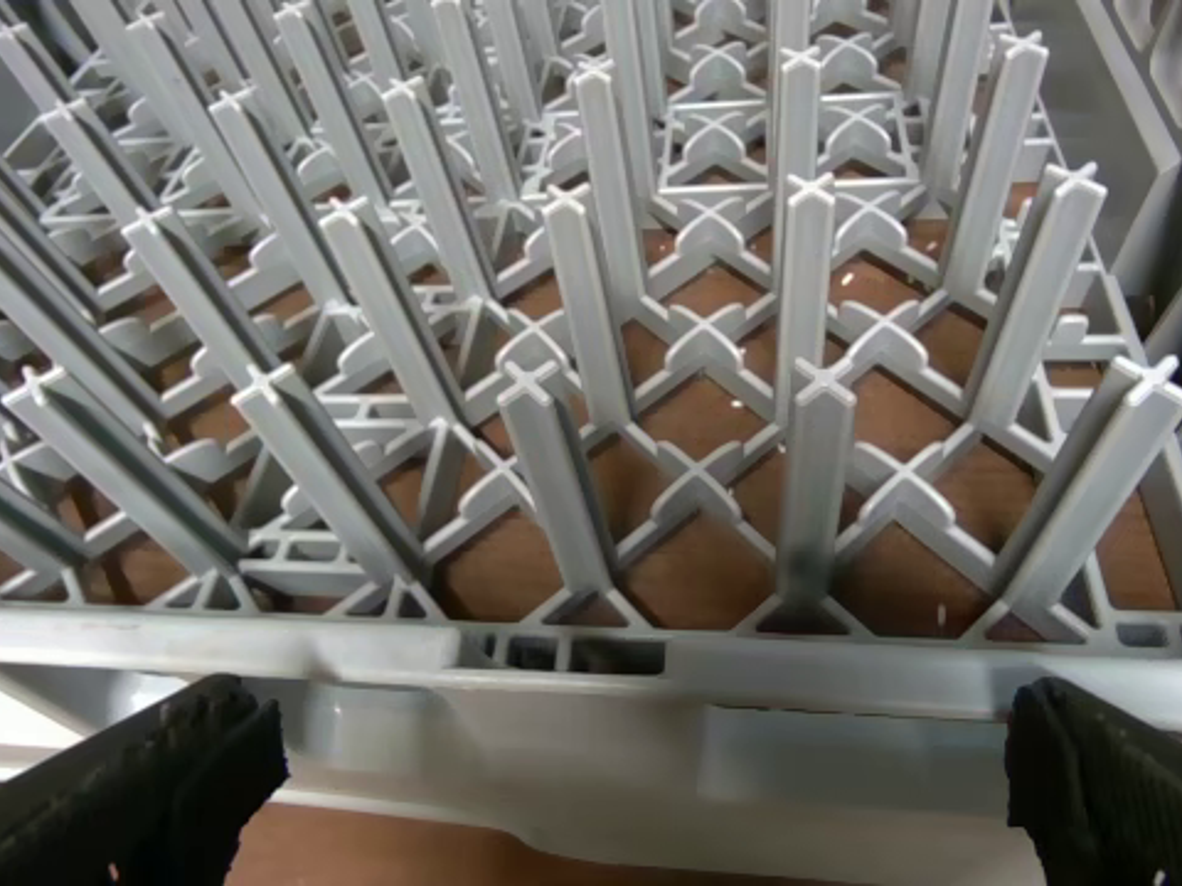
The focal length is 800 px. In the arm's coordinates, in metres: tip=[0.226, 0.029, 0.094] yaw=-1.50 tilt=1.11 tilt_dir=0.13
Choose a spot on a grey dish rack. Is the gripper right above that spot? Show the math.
Grey dish rack: pixel (643, 419)
Where the gripper would land: (638, 784)
Offset right in the picture ~ -0.004 m
Offset up in the picture ~ 0.125 m
Picture right, in the arm's axes = (cos(yaw), sin(yaw)) = (cos(-1.50), sin(-1.50)) = (0.071, -0.997)
Picture up, in the arm's axes = (-sin(yaw), cos(yaw)) = (0.997, 0.071)
Move = offset right * picture right + offset up * picture up = -0.004 * (0.071, -0.997) + 0.125 * (0.997, 0.071) = (0.124, 0.013) m
Target = tip + move = (0.226, 0.029) + (0.124, 0.013) = (0.350, 0.042) m
Distance to move = sqrt(0.124**2 + 0.013**2) = 0.125 m
Lined up (within 0.02 m)? 0.125 >= 0.02, so no
